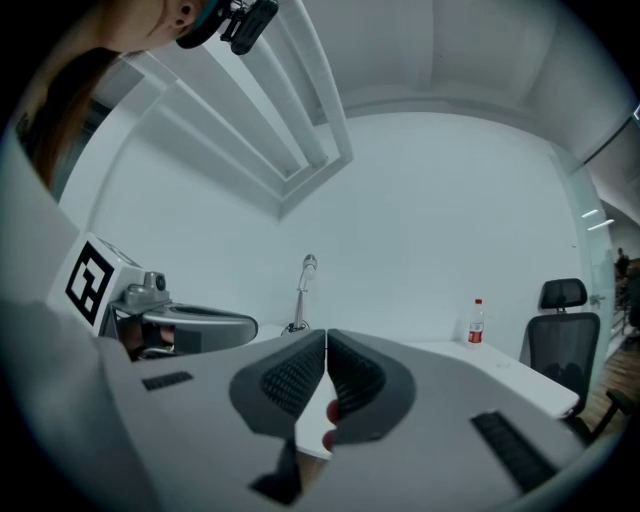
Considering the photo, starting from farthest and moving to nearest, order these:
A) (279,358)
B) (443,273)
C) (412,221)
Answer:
1. (412,221)
2. (443,273)
3. (279,358)

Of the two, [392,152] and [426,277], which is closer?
[426,277]

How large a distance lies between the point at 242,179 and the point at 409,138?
44.43 inches

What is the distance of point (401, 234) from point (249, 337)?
809 mm

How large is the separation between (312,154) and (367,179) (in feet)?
1.314

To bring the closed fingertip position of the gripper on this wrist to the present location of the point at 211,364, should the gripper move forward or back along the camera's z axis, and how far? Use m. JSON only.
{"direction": "back", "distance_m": 0.059}

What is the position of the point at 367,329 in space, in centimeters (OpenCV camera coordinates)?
(23.7, 38.7, 71.8)

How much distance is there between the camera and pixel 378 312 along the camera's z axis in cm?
71.7

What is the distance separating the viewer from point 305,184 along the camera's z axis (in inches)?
40.11

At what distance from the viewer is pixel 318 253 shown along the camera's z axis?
88.9cm

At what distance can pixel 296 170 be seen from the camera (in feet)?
3.526

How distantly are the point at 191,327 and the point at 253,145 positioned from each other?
42.84 inches

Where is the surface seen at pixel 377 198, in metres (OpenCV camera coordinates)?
(0.325, -0.329, 0.822)

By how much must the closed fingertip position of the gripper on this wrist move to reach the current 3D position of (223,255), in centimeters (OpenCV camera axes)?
(-46.8, -5.0, 54.8)

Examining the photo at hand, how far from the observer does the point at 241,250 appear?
0.751 metres

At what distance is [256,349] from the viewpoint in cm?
7.0

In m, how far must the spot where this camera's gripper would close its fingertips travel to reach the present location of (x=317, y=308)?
0.767

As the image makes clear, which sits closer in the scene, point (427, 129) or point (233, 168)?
point (233, 168)

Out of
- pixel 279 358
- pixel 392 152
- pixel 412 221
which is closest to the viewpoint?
pixel 279 358

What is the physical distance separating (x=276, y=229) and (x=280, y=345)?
3.286ft

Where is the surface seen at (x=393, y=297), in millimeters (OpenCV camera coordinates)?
(361, 215, 705)

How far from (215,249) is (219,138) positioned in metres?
0.594

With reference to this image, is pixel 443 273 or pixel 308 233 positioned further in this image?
pixel 308 233

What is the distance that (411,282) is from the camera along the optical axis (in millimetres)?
686

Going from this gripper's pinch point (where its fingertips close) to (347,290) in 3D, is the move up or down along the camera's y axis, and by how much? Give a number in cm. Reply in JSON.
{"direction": "down", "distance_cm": 13.9}

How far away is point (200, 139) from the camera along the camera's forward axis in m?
0.495

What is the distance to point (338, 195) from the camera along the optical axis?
911mm
